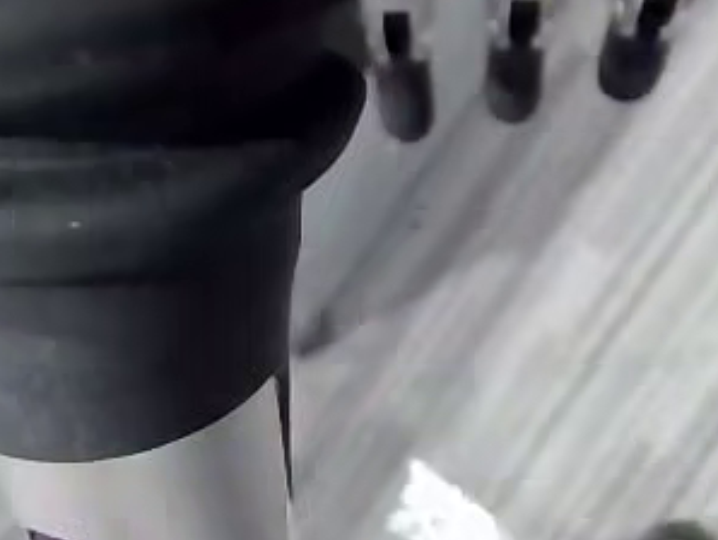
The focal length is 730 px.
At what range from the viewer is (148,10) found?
65mm

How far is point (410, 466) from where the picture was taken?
0.594 metres

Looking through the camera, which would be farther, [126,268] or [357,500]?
[357,500]

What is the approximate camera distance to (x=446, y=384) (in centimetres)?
58.4

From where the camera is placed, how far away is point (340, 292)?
2.054 ft

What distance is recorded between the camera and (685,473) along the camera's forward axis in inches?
20.00

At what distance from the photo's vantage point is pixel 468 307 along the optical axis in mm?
583

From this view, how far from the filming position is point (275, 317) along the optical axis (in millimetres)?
100

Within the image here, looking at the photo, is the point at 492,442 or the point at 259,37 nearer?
the point at 259,37

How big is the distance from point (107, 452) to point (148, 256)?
0.127ft

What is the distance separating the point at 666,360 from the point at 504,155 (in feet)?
0.665

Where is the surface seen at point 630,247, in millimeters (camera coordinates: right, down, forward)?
(208, -17, 538)

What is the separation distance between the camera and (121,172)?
7.3 cm

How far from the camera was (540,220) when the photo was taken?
567 millimetres

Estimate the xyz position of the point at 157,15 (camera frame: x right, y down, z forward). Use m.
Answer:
(-0.018, -0.023, 0.066)

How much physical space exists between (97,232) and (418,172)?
54.3 cm

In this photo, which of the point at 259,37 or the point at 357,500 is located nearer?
the point at 259,37

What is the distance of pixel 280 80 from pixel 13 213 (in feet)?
0.094

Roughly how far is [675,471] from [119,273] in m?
0.516

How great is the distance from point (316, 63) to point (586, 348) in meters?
0.508

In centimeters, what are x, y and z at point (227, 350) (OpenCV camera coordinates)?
(-1.6, 1.0, 9.7)
